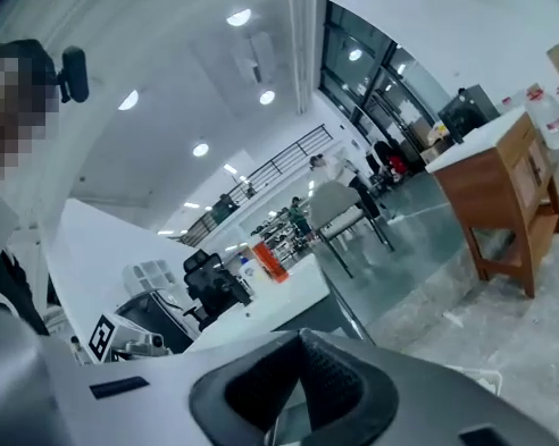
the spot at pixel column 220, row 120 observed depth: 556 cm
the spot at pixel column 407, row 159 distance from the spot at pixel column 378, row 142: 94 cm
d(the spot at pixel column 383, row 185, the spot at pixel column 424, row 195): 307 cm
the spot at pixel column 417, row 203 z distance from camera: 186 cm
line length the spot at pixel column 417, row 203 to the spot at pixel column 220, row 120: 626 cm
camera-to-spot at pixel column 383, row 185 distance: 465 cm
the spot at pixel column 407, row 159/the spot at pixel column 424, row 195 closer to camera: the spot at pixel column 424, row 195
